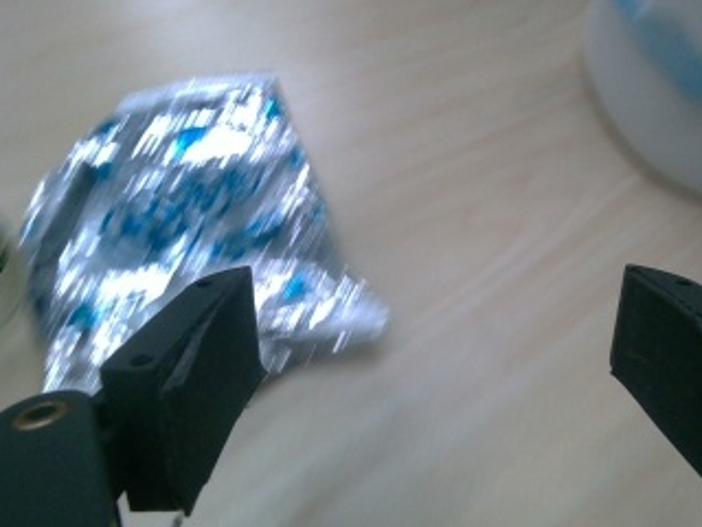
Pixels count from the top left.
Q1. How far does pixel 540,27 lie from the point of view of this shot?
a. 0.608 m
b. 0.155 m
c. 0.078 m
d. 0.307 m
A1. d. 0.307 m

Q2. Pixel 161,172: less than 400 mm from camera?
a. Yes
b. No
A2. a. Yes

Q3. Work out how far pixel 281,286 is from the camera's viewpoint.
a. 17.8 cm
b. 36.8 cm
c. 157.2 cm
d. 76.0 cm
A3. a. 17.8 cm

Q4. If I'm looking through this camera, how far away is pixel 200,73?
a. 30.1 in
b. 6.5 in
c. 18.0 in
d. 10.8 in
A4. d. 10.8 in

